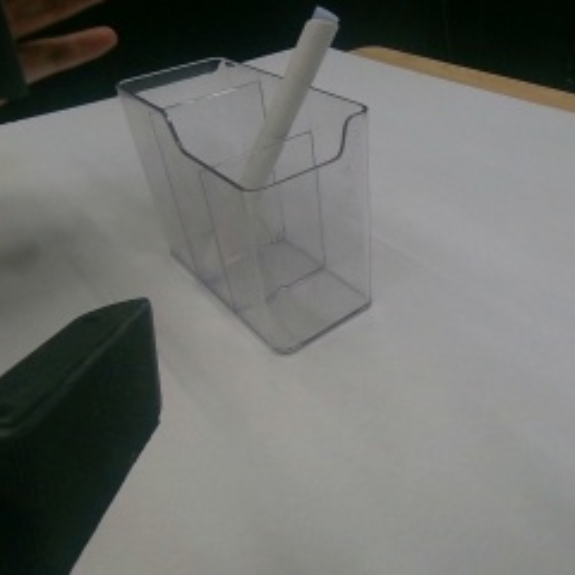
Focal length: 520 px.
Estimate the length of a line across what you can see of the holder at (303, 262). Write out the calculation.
Physical size ≈ 15.7 cm
Edges: (227, 57), (322, 334)
Apparent size = √((322 - 227)² + (334 - 57)²) = 293 px
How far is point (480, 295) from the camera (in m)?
0.272
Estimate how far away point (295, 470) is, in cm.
19.7
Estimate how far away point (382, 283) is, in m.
0.284
